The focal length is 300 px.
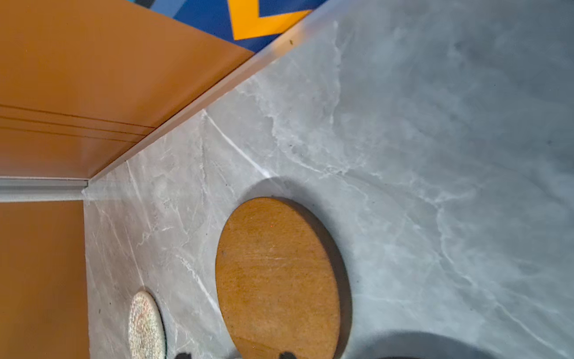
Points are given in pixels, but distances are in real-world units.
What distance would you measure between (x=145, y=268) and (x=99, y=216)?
0.23 m

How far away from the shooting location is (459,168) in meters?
0.13

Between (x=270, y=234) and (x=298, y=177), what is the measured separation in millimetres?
37

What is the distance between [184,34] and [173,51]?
24mm

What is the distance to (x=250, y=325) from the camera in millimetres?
196

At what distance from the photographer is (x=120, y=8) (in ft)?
0.57

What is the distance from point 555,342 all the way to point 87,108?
373 millimetres

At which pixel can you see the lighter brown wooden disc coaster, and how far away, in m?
(277, 289), 0.180 m

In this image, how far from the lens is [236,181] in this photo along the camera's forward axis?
22.6 cm

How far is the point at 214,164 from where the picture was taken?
0.25m

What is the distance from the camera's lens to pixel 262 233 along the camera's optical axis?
18.9cm

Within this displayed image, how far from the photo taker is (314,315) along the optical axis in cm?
16.1

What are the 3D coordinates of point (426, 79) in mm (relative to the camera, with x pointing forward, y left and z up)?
(139, -57, 39)

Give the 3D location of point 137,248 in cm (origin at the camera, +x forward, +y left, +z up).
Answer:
(36.4, 20.0, -8.6)

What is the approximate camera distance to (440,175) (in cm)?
13.4

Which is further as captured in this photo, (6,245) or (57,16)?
(6,245)

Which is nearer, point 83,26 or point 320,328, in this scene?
point 320,328

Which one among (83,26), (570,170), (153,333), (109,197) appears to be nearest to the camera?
(570,170)
